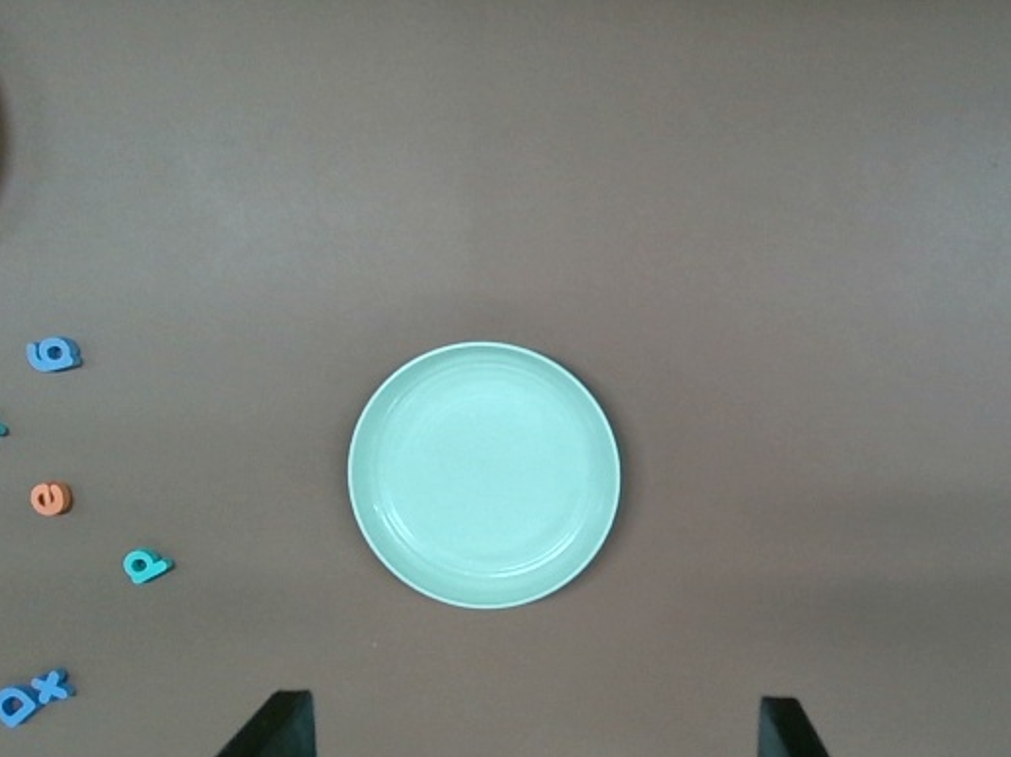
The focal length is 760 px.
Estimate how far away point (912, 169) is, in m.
0.539
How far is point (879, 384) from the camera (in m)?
0.562
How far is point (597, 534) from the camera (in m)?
0.564
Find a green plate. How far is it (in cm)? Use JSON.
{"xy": [482, 448], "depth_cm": 57.0}
